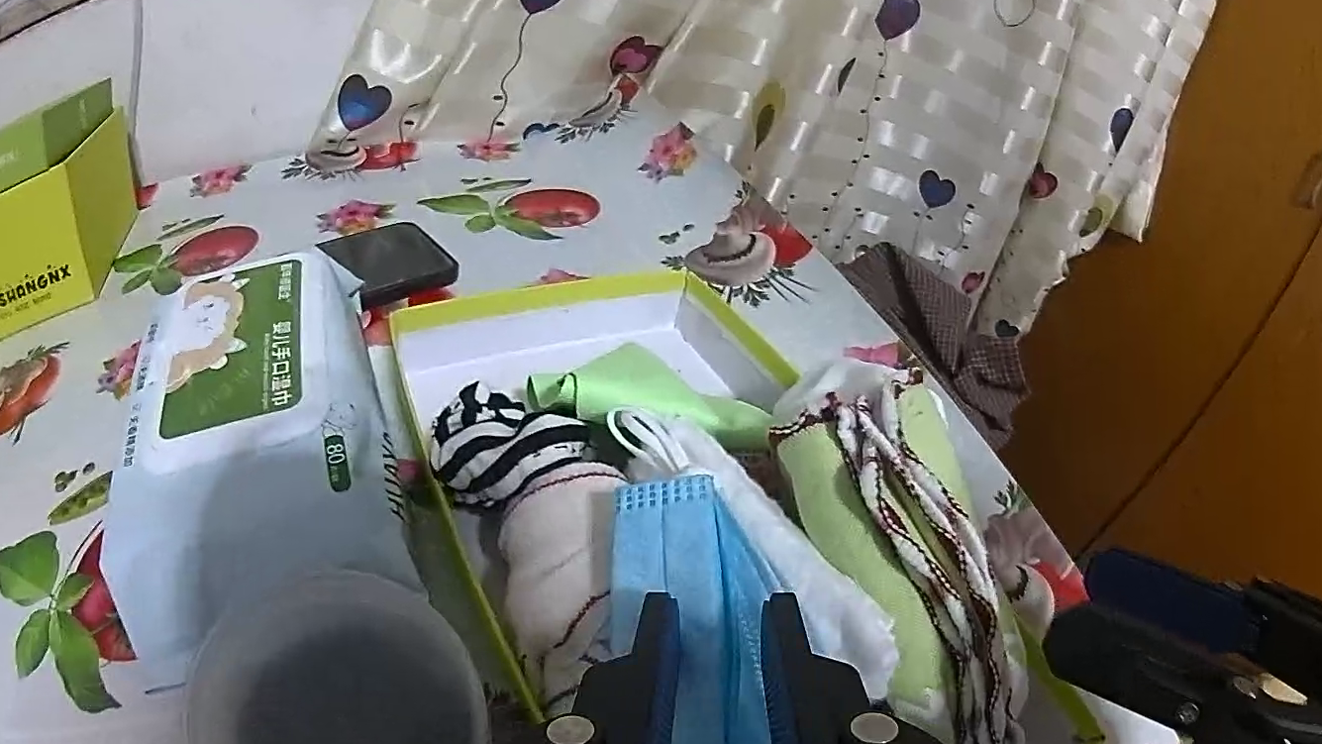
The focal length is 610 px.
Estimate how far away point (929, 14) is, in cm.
51.1
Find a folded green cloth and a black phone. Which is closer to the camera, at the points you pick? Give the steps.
Folded green cloth: at (649, 388), depth ≈ 19.0 cm
Black phone: at (391, 260), depth ≈ 29.3 cm
Comparison: 19.0 < 29.3
Answer: folded green cloth
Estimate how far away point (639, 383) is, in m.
0.189
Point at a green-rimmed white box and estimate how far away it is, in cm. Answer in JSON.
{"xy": [559, 304], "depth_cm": 26.8}
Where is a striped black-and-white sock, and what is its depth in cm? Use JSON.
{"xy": [495, 438], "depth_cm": 17.0}
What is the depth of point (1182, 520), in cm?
71.6
